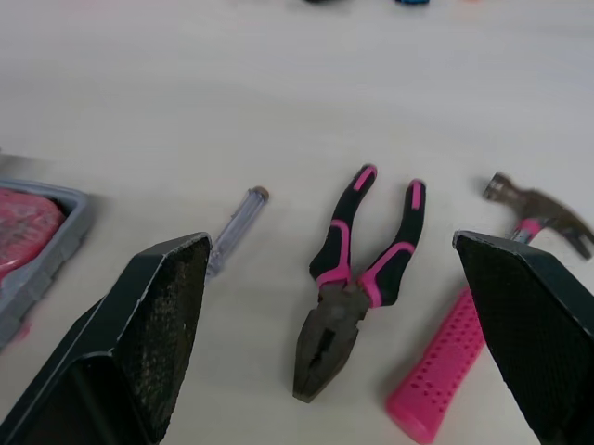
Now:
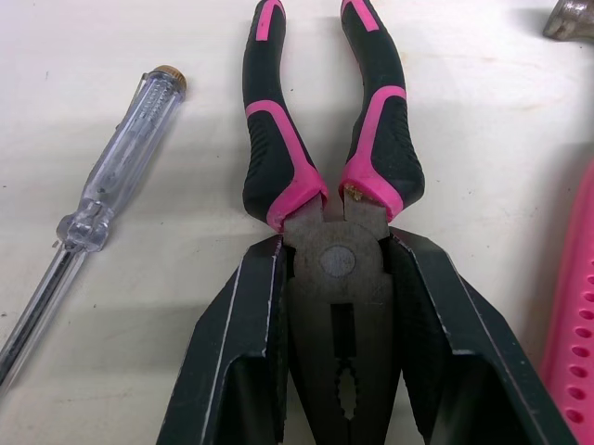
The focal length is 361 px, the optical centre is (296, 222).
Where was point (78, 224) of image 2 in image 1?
[209, 262]
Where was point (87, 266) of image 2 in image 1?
[205, 283]
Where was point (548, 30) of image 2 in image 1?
[484, 194]
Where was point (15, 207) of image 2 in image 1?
hidden
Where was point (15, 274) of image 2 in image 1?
hidden
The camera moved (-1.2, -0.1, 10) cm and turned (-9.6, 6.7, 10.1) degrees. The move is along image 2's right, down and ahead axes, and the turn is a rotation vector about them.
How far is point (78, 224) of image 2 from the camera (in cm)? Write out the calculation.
In image 1: (209, 262)
Lens distortion: small
With the camera's turn undone = (209, 262) rotated by (9.6, -6.7, -10.1) degrees = (167, 221)
Shift in x = 167 − 78 = 89 px
Pixels from centre = 167 − 296 = -129 px
Depth = (focal length × move right − pixels from centre × move ahead) / shift = (361 × (-1.2) − (-129) × 10) / 89 = (-433.2 − (-1290)) / 89 = 856.8 / 89 = 9.6 cm
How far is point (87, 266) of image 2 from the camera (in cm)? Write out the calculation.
In image 1: (205, 283)
Lens distortion: small
With the camera's turn undone = (205, 283) rotated by (9.6, -6.7, -10.1) degrees = (168, 242)
Shift in x = 168 − 87 = 81 px
Pixels from centre = 168 − 296 = -128 px
Depth = (focal length × move right − pixels from centre × move ahead) / shift = (361 × (-1.2) − (-128) × 10) / 81 = (-433.2 − (-1280)) / 81 = 846.8 / 81 = 10.5 cm
